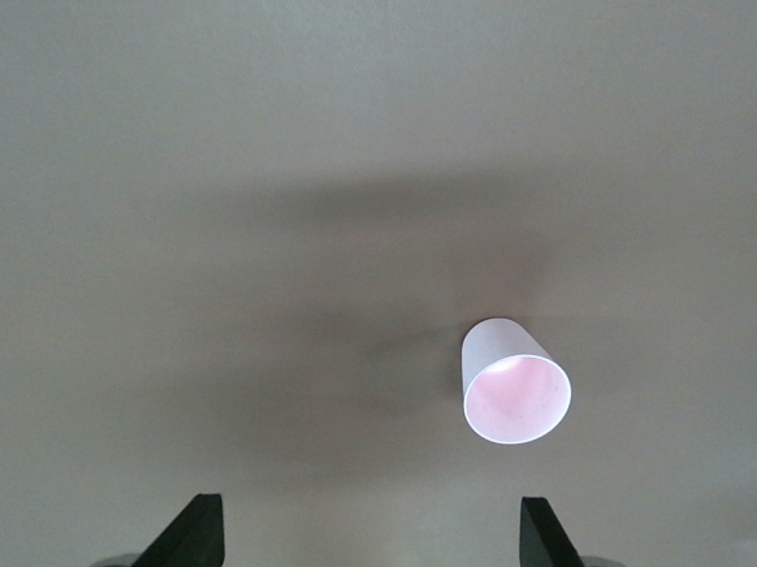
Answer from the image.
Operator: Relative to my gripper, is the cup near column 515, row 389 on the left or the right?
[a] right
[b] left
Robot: [a] right
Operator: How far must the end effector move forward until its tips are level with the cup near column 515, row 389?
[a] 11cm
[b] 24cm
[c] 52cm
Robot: [b] 24cm
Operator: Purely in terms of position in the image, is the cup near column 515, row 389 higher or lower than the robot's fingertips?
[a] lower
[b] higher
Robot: [b] higher
